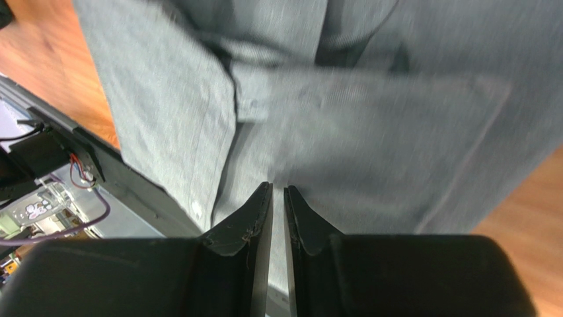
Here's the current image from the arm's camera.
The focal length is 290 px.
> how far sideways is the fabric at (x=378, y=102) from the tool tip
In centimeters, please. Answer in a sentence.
To line the gripper up with the fabric at (x=378, y=102), it needs to move 3.7 centimeters right.
